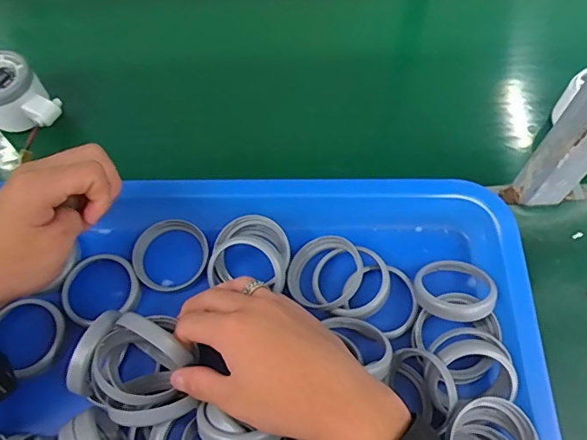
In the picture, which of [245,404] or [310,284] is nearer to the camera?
[245,404]

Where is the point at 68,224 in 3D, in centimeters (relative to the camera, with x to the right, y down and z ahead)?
(-14.0, 0.3, 31.9)

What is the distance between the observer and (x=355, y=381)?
0.269 m

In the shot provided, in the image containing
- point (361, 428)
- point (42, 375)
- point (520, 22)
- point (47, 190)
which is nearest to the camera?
point (361, 428)

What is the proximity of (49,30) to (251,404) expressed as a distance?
74.8 centimetres

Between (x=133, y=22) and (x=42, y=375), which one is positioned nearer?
(x=42, y=375)

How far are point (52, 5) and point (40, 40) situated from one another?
0.108 meters

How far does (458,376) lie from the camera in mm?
357

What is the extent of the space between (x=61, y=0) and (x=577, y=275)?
2.410ft

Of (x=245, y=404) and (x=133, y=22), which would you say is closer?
(x=245, y=404)

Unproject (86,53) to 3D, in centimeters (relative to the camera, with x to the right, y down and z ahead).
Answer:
(-35.4, -28.5, 87.4)

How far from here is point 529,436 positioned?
1.036ft

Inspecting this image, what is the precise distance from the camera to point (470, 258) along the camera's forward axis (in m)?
0.408

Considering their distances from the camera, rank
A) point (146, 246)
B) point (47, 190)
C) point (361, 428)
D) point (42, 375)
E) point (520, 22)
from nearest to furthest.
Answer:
point (361, 428) → point (47, 190) → point (42, 375) → point (146, 246) → point (520, 22)

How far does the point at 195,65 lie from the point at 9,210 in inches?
23.20

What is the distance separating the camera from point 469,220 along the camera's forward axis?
40.5cm

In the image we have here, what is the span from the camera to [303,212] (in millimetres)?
408

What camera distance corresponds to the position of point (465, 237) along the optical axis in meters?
0.411

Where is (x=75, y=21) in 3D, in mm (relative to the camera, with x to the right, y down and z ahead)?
(-331, -303, 778)

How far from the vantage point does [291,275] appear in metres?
0.401

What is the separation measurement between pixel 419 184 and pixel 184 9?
0.600 metres

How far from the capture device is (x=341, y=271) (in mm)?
404

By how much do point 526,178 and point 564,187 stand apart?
0.105ft
